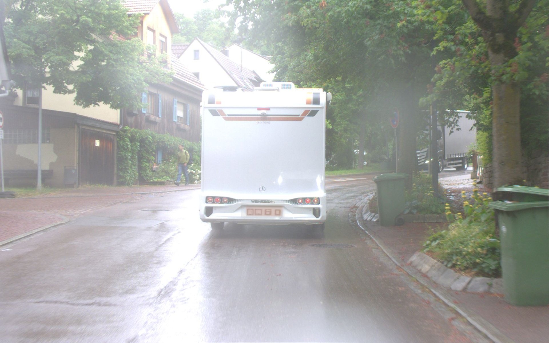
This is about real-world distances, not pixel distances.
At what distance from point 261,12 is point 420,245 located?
6847mm

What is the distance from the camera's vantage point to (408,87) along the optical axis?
2281 cm

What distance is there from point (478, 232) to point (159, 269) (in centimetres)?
417

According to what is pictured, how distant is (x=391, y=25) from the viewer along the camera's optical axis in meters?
18.0

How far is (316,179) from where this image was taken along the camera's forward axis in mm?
16902

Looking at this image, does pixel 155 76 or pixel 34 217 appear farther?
pixel 155 76

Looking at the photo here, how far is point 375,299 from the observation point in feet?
33.7

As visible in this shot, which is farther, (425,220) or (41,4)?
(41,4)

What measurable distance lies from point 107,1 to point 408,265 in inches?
863

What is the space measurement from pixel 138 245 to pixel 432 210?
770 centimetres

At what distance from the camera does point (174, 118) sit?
4881cm

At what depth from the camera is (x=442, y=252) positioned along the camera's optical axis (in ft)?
43.0

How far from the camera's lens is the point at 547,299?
9327 mm

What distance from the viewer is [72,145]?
38467 millimetres

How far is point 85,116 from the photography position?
38318 mm

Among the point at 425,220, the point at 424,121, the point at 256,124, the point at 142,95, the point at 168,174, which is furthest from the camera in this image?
the point at 168,174

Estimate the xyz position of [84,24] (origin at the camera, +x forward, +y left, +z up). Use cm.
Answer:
(3490, 669, 509)

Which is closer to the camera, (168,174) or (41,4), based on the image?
(41,4)

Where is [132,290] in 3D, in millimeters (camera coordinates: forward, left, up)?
(10812, 1547, -1345)

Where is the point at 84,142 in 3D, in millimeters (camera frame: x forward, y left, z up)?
(38388, 7363, 1000)

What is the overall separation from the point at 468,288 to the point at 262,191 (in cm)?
694

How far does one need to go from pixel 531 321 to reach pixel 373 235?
32.0 feet

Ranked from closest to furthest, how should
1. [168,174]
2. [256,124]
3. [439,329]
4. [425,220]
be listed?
1. [439,329]
2. [256,124]
3. [425,220]
4. [168,174]
